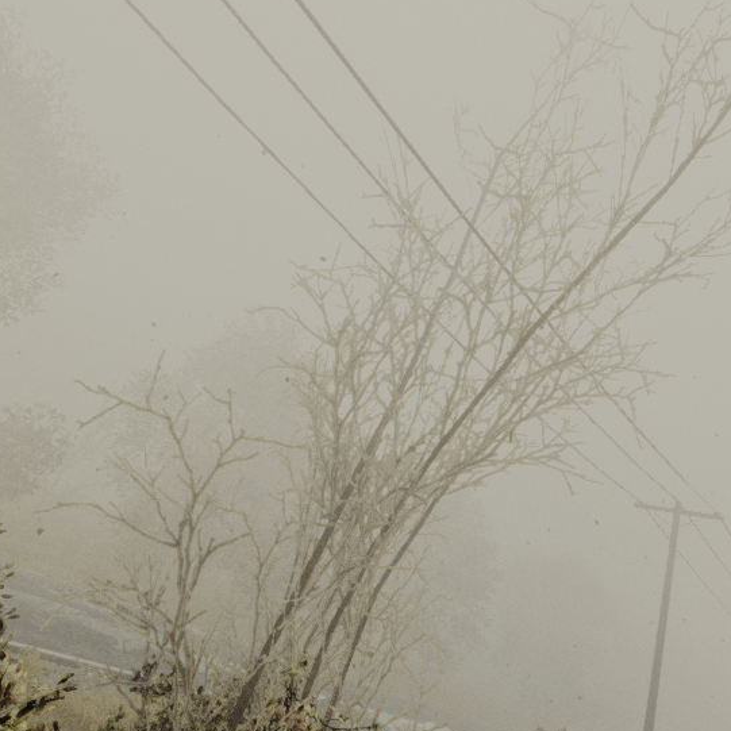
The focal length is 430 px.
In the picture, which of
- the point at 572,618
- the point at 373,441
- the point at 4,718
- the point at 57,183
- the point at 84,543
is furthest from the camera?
the point at 572,618

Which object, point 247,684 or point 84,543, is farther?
point 84,543

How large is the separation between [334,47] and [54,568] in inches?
897

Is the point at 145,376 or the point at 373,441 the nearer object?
the point at 373,441

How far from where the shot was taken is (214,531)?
1056 inches

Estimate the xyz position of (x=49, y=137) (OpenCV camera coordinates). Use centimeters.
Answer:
(-1513, -1091, 2139)

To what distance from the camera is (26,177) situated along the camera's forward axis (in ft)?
72.9

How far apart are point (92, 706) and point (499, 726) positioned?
34.5 meters

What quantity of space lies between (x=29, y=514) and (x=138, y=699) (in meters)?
20.1

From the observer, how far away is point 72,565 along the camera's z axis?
2020cm

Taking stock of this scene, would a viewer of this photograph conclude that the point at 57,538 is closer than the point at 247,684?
No

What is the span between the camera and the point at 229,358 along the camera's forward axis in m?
31.9

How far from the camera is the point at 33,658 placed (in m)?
9.43

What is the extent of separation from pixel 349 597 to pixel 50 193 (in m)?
25.2

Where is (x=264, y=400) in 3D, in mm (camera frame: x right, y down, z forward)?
(-7171, 2586, 31087)

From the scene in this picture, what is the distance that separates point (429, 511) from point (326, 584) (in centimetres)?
2709

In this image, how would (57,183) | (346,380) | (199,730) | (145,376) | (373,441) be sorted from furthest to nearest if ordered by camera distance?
1. (145,376)
2. (57,183)
3. (346,380)
4. (373,441)
5. (199,730)
